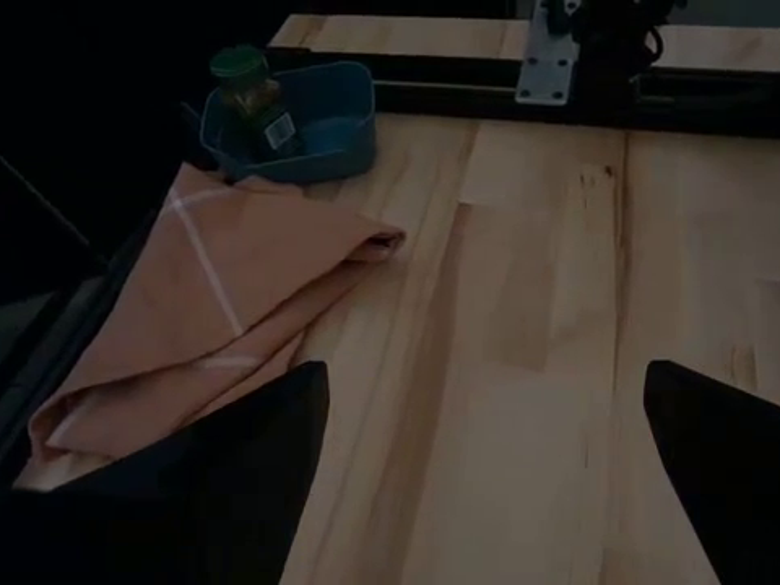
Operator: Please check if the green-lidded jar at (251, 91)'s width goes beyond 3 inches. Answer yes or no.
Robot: no
